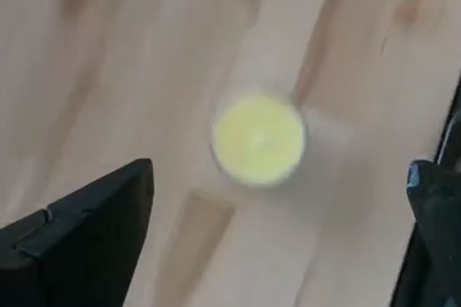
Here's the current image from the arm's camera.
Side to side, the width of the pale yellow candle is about 4.9 cm.
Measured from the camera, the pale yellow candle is 20.8 cm away.
